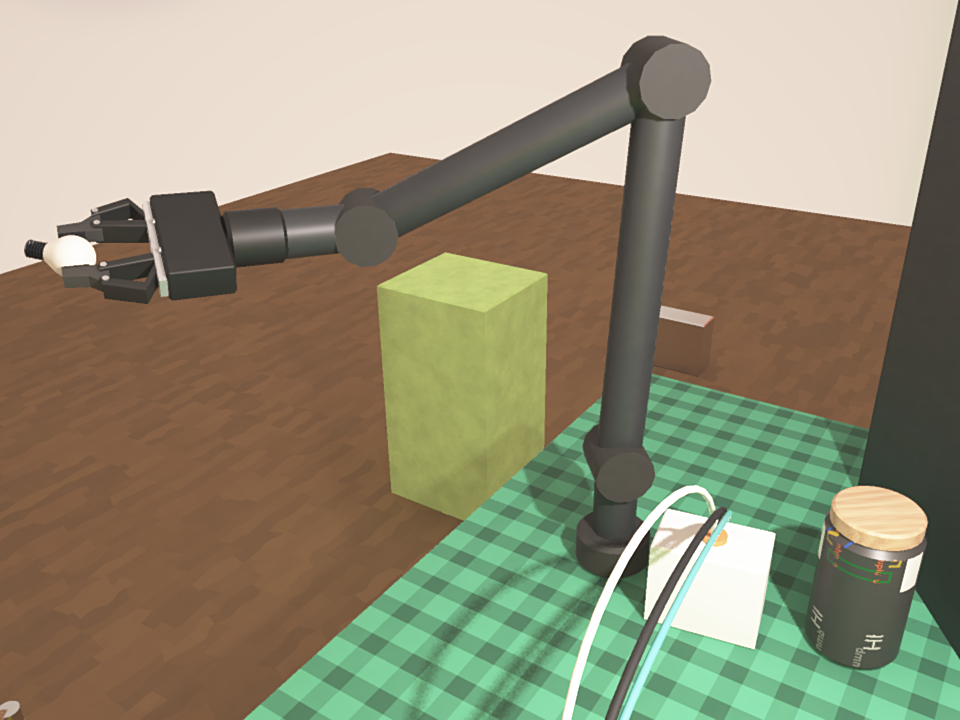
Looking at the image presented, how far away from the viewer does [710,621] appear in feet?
2.380

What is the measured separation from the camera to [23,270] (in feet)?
14.416

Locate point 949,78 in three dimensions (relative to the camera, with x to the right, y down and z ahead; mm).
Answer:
(386, -231, 719)

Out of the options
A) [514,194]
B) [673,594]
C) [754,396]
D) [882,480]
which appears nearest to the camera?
[673,594]

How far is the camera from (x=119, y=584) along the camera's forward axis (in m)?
2.242

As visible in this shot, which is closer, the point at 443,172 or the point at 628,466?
the point at 443,172

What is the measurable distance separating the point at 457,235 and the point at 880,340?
2.242 meters

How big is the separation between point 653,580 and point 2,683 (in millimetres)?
1795

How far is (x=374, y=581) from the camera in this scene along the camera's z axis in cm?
223.7

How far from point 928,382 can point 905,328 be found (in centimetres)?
6.4

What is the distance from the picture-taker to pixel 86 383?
128.43 inches

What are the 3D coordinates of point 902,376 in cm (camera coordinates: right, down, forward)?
(38.9, 1.5, 80.6)

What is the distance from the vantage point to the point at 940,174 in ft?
2.411

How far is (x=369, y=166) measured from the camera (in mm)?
6265

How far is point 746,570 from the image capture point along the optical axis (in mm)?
691

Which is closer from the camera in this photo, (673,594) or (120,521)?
(673,594)

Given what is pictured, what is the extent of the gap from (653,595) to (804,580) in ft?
0.525
